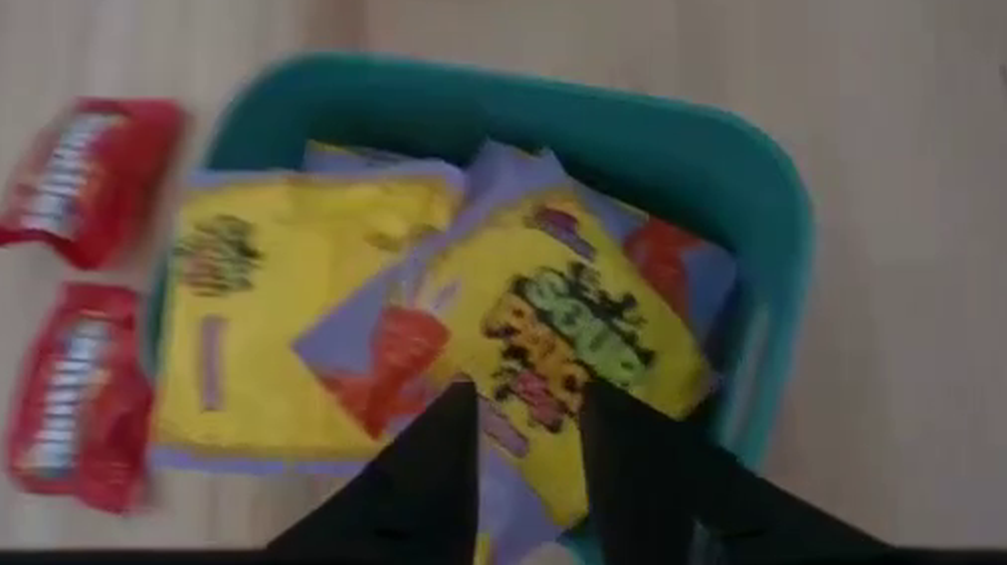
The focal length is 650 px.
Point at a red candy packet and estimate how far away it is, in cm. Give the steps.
Location: (84, 400)
Edges: (72, 494), (92, 284)
Apparent size = √((92 − 72)² + (494 − 284)²) = 211 px
Physical size ≈ 8.0 cm
Depth = focal length × physical size / apparent size = 650 × 8.0 / 211 = 24.6 cm
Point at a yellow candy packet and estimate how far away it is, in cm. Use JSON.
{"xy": [287, 235], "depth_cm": 16.8}
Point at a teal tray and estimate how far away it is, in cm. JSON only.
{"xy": [667, 154], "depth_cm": 15.6}
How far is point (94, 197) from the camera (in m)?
0.247
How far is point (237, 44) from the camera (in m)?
0.266
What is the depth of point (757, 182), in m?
0.146
